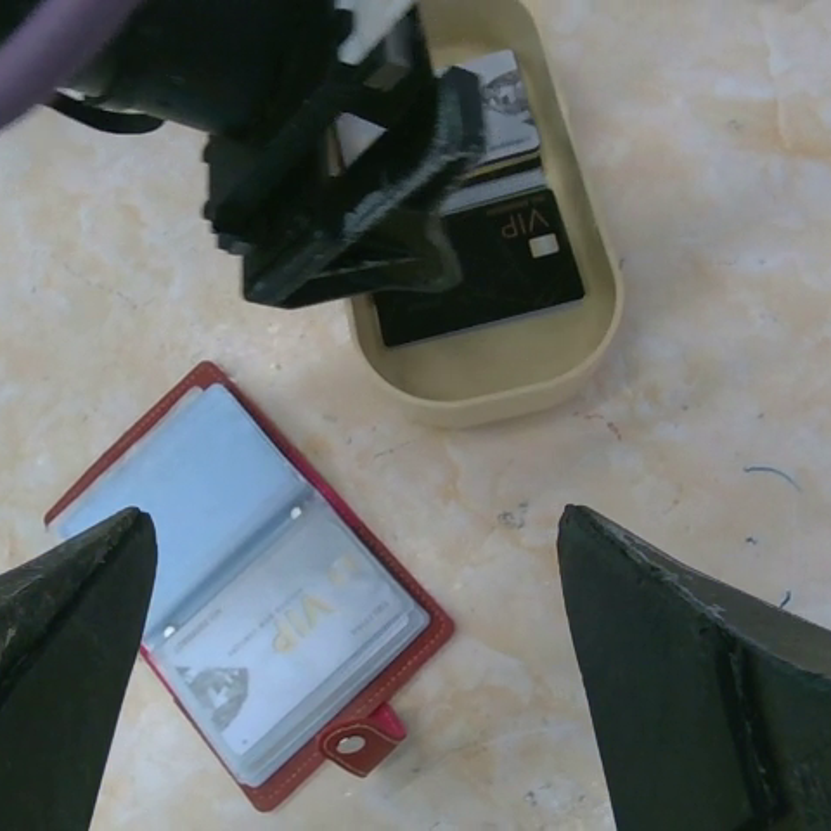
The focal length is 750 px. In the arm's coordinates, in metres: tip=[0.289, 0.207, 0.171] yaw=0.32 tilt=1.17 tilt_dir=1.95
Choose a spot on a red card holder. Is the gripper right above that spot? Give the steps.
Red card holder: pixel (362, 734)
Where the gripper would land: (422, 588)
Gap right in the picture ≈ -0.020 m
Gap up in the picture ≈ -0.052 m
Picture right, in the arm's axes = (cos(yaw), sin(yaw)) = (cos(0.32), sin(0.32)) = (0.949, 0.315)
Picture up, in the arm's axes = (-sin(yaw), cos(yaw)) = (-0.315, 0.949)
Move = gap right × picture right + gap up × picture up = -0.020 × (0.949, 0.315) + (-0.052) × (-0.315, 0.949) = (-0.003, -0.056) m
Goal = tip + move = (0.289, 0.207) + (-0.003, -0.056) = (0.286, 0.151) m
Distance to move = √((-0.003)² + (-0.056)²) = 0.056 m
Lined up (within 0.02 m)? 0.056 ≥ 0.02, so no
